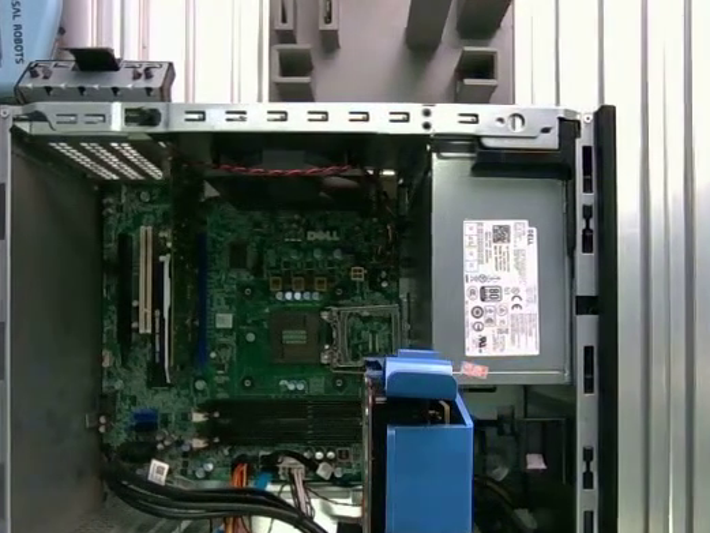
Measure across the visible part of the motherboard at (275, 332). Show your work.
Physical size ~ 24.4 cm
Edge pixels: (103, 330), (402, 334)
Size in pixels = sqrt((402 - 103)**2 + (334 - 330)**2) = 299 px
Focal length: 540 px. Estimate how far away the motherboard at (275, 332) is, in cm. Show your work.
Depth = focal length * physical size / size in pixels = 540 * 24.4 / 299 = 44.1 cm
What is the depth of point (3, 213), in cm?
29.0
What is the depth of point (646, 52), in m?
0.471
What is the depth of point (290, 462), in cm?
42.7
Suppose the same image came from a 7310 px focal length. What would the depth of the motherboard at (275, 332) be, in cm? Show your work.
Depth = focal length * physical size / size in pixels = 7310 * 24.4 / 299 = 596.5 cm
